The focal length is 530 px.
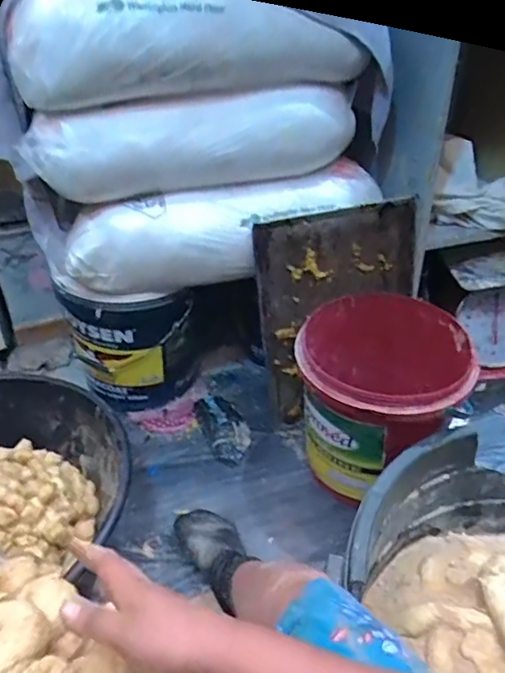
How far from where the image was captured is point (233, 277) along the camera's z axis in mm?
981

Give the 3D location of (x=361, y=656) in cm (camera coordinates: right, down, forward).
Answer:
(8.2, 24.3, 40.0)

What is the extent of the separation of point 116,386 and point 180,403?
14.6 cm

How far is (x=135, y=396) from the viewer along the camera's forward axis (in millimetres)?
1150

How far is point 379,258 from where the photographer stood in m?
1.03

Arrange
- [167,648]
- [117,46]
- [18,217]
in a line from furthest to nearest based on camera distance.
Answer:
[18,217] → [117,46] → [167,648]

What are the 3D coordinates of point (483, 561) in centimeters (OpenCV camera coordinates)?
(36.3, 35.3, 83.0)

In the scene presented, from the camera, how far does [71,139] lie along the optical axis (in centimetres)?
81.6

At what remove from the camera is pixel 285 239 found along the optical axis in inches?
37.86

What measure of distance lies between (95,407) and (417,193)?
0.73m

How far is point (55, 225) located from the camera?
100.7 centimetres

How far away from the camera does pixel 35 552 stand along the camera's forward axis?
852 millimetres

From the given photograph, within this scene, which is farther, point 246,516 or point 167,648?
point 246,516

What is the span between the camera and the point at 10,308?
1294mm

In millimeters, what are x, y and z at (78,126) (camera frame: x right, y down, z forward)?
(-268, -323, 811)

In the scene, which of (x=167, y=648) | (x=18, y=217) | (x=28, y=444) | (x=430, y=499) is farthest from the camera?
(x=18, y=217)

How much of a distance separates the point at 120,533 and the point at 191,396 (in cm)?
35.1

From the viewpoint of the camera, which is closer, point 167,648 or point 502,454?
point 167,648

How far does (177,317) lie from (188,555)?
0.44m

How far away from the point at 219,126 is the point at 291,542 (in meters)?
0.72

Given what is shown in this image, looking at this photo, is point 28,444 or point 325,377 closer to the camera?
point 325,377

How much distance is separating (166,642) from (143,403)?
0.82 m

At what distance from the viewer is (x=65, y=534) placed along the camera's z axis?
0.88 m
